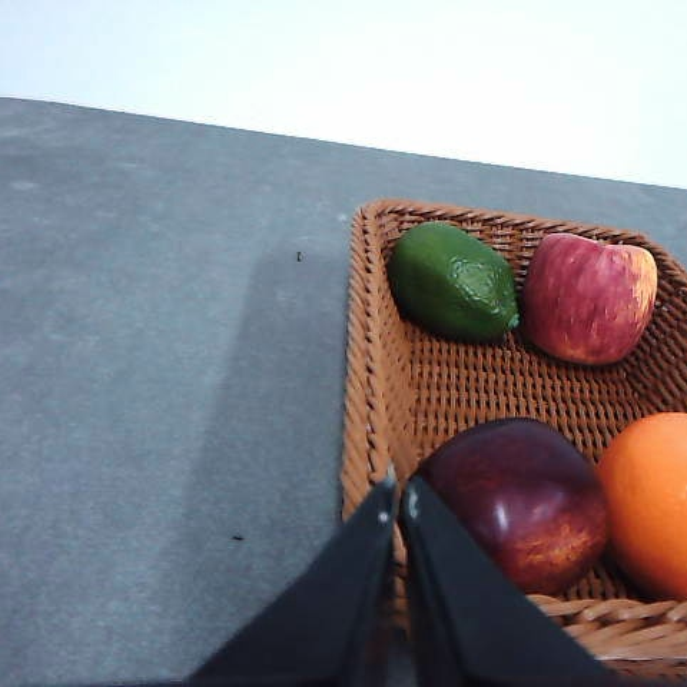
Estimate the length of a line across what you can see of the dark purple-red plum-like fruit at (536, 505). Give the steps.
Physical size ≈ 5.7 cm
Endpoints: (472, 429), (589, 568)
Size in the image = √((589 - 472)² + (568 - 429)²) = 182 px
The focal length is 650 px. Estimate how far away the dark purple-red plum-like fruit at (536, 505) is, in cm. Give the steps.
Distance from the camera = focal length · physical size / size in the image = 650 · 5.7 / 182 = 20.4 cm
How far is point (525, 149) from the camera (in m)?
0.727
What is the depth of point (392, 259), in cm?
37.5
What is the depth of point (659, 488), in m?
0.221
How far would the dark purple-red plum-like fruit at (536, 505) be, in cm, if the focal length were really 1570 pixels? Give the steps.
Distance from the camera = focal length · physical size / size in the image = 1570 · 5.7 / 182 = 49.2 cm
